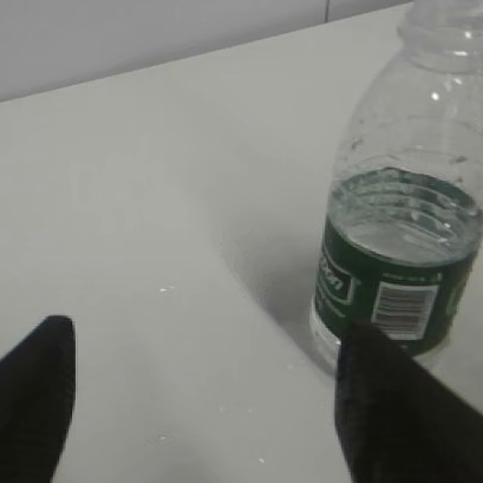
Straight-line range from the fingertips to the bottle at <417, 182>: 4.6in.
